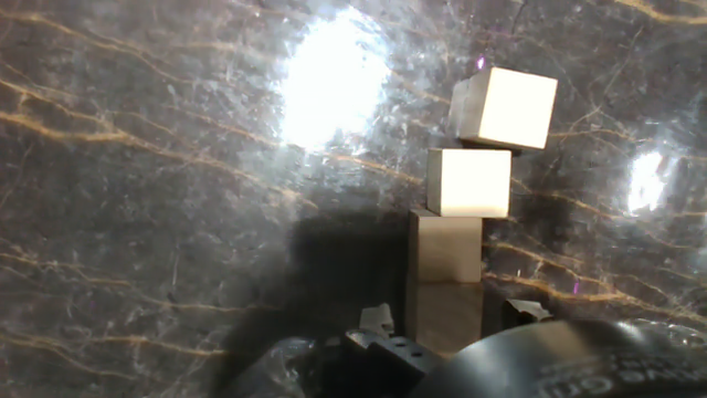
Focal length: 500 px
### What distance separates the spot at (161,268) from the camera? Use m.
Approx. 0.241 meters.

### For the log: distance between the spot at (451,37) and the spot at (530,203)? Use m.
Approx. 0.091 meters.

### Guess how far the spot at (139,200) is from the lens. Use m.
Approx. 0.237 meters.

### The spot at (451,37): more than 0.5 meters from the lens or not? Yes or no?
No.

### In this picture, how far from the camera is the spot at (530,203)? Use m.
Approx. 0.251 meters.

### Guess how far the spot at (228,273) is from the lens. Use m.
Approx. 0.244 meters.

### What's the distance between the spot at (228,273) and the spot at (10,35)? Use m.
Approx. 0.146 meters.

